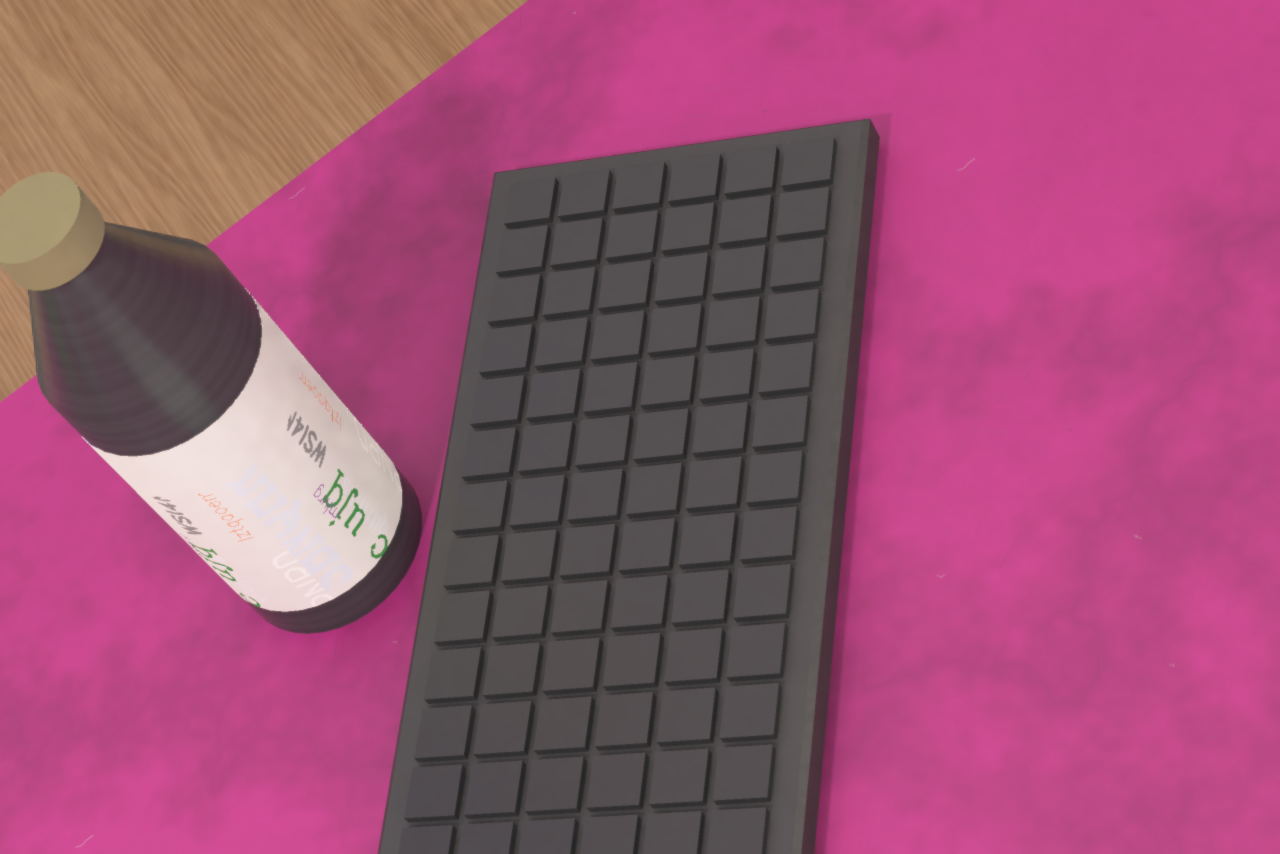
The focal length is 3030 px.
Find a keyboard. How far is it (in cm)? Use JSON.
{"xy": [643, 507], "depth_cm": 89.6}
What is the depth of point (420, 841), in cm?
86.4
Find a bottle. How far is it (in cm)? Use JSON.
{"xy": [208, 410], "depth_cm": 84.8}
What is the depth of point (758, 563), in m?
0.87
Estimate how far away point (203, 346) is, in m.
0.84
